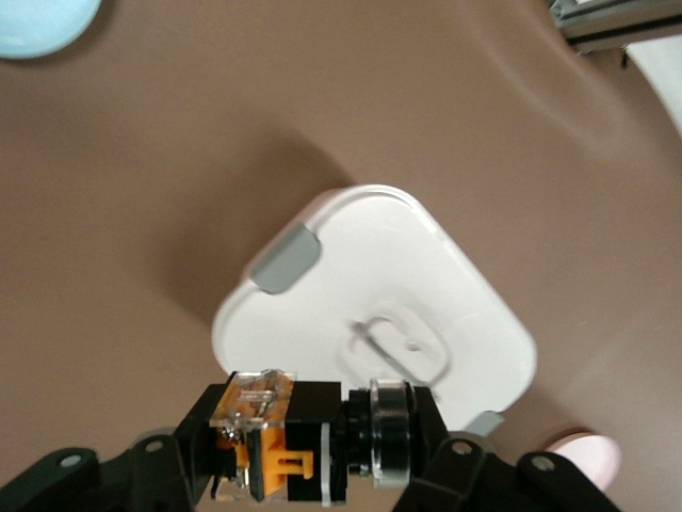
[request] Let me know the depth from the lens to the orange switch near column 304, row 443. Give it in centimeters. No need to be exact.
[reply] 12 centimeters
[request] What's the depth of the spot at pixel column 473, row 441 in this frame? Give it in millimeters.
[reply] 114 millimeters
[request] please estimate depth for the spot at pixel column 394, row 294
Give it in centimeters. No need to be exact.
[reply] 39 centimeters
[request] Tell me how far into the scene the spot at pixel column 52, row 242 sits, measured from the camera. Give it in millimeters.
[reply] 450 millimeters
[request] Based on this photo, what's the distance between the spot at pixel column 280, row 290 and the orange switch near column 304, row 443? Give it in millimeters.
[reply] 243 millimeters
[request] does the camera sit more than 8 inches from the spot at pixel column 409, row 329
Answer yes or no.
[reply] yes
